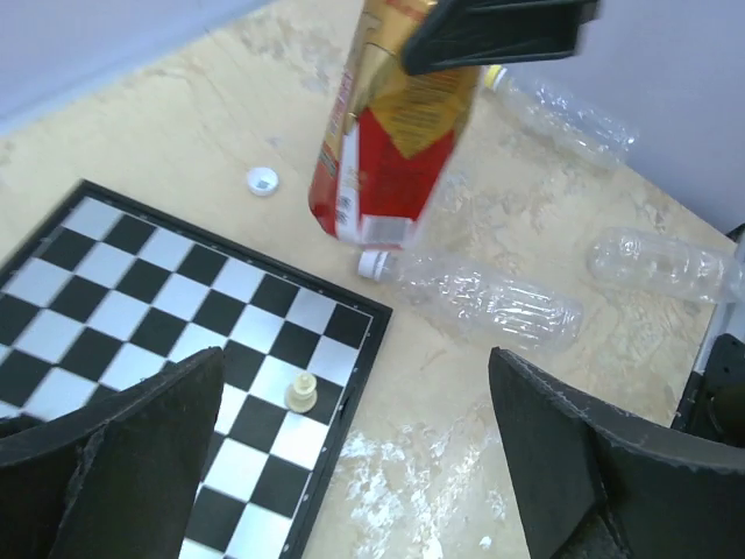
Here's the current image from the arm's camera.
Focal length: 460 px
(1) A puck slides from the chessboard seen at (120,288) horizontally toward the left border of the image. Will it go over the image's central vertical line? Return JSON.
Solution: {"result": "no"}
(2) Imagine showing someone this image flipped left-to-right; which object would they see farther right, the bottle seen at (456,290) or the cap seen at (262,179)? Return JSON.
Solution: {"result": "the cap"}
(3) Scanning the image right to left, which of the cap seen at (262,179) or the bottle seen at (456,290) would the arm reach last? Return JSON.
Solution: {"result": "the cap"}
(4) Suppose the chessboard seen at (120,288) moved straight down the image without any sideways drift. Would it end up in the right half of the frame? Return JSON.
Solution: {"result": "no"}
